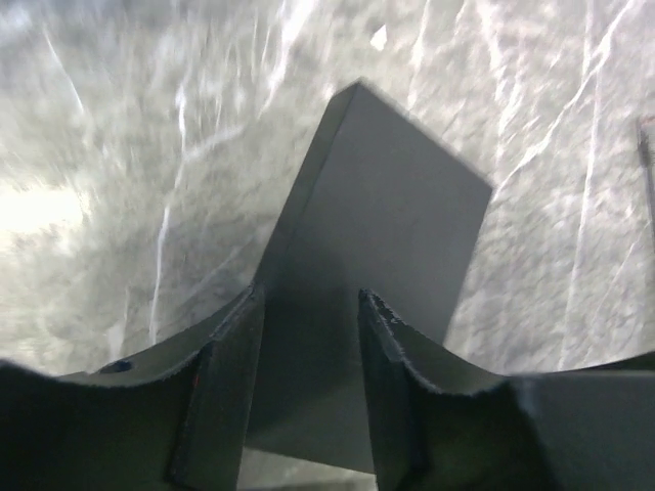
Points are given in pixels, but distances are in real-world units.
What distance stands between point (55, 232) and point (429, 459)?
144 millimetres

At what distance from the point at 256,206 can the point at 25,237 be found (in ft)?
0.281

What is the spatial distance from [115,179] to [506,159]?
9.03 inches

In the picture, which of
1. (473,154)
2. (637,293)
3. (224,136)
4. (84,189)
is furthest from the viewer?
(637,293)

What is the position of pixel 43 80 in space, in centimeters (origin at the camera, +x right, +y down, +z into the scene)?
(-10.0, -5.9, 14.0)

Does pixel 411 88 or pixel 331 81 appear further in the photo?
pixel 411 88

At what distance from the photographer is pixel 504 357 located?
0.263 meters

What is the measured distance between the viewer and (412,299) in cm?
17.9

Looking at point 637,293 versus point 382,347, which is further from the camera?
point 637,293

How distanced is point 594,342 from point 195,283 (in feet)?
1.032

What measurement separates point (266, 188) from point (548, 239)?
0.214 m

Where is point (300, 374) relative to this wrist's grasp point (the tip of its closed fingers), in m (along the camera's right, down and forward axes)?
(-0.004, 0.030, 0.002)

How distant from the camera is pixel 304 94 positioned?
0.622 feet

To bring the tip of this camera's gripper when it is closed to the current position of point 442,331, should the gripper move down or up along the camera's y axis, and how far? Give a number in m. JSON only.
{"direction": "down", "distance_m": 0.022}

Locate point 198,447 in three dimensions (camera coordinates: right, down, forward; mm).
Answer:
(-26, 40, 80)

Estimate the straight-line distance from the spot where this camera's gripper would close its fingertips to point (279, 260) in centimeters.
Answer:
1.8

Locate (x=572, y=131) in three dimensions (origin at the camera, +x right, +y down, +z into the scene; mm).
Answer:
(186, -88, 299)

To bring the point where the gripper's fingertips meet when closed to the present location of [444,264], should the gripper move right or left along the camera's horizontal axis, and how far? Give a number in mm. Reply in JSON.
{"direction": "right", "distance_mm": 62}

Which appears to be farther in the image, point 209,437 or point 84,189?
point 84,189

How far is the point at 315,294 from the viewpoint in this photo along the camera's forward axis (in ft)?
0.516

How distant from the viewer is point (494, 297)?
258 millimetres

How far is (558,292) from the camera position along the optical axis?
0.960 feet

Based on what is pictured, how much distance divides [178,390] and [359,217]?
0.371 ft

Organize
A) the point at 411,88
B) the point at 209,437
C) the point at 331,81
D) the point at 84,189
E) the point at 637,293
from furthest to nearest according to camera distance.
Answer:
the point at 637,293 → the point at 411,88 → the point at 331,81 → the point at 84,189 → the point at 209,437

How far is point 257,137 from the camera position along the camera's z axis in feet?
0.587

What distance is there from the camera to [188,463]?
75mm

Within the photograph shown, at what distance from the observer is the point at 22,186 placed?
0.450 ft
